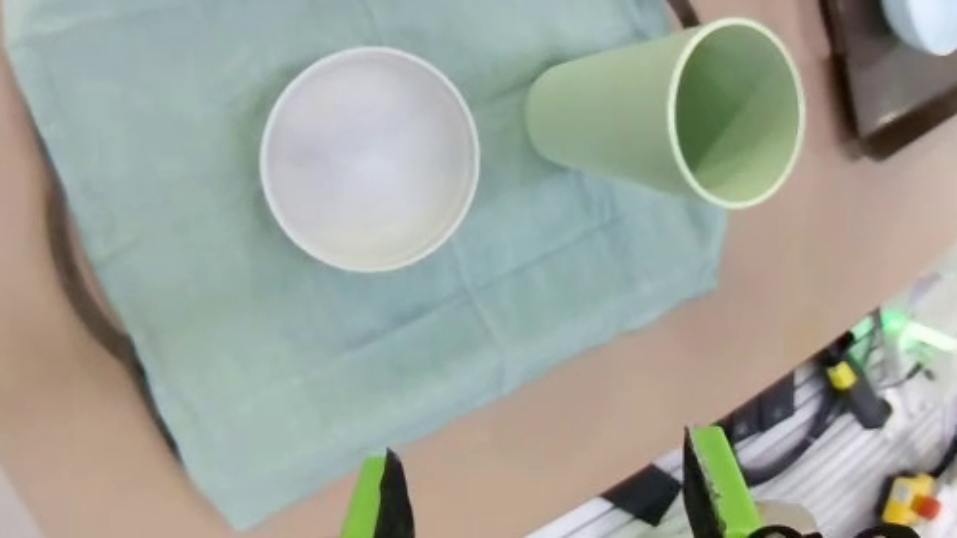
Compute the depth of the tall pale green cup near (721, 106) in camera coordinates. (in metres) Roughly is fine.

0.36

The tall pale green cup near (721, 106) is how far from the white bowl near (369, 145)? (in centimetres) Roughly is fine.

20

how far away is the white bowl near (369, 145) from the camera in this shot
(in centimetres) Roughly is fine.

39

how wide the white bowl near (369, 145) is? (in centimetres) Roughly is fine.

13

